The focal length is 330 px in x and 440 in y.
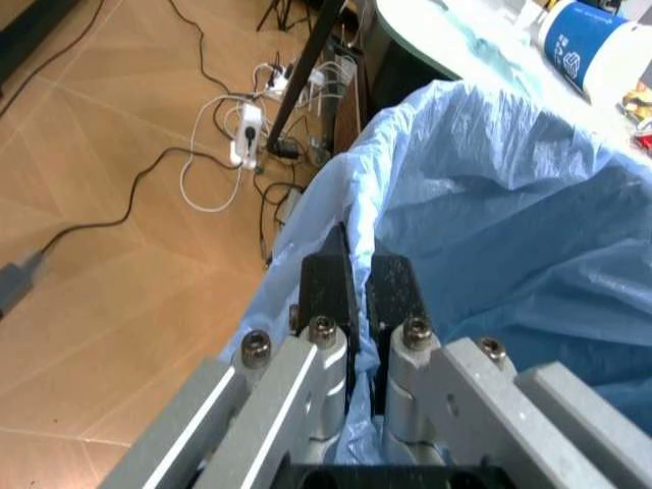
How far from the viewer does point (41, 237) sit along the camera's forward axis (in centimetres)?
81.2

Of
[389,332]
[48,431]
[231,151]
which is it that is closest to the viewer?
[389,332]

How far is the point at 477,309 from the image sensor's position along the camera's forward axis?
242mm

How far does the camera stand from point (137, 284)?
33.71 inches

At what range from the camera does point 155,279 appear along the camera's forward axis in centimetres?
88.5

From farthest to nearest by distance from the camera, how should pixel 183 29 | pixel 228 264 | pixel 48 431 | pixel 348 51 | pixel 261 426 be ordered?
pixel 348 51 > pixel 183 29 > pixel 228 264 > pixel 48 431 > pixel 261 426

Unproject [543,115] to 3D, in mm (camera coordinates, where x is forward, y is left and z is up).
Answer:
(173, -116, 52)

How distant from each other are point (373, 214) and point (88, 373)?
0.842 meters

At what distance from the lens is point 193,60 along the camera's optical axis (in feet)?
4.651

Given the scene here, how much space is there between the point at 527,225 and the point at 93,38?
1.542m

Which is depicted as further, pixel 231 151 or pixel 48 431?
pixel 231 151

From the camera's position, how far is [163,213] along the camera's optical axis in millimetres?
992

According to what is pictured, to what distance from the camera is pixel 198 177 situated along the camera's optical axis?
1.117 m

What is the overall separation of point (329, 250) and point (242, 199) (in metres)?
1.096

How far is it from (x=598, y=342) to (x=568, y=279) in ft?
0.111

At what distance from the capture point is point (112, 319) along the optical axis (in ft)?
2.600

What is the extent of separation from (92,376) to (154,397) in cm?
13.5

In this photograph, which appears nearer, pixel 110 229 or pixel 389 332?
pixel 389 332

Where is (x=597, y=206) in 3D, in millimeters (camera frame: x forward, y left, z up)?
(188, -157, 17)

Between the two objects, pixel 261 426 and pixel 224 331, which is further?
pixel 224 331

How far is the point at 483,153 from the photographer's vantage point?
17.5cm

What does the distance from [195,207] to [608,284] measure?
1048 millimetres

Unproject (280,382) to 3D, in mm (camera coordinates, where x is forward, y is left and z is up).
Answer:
(69, 9, -22)
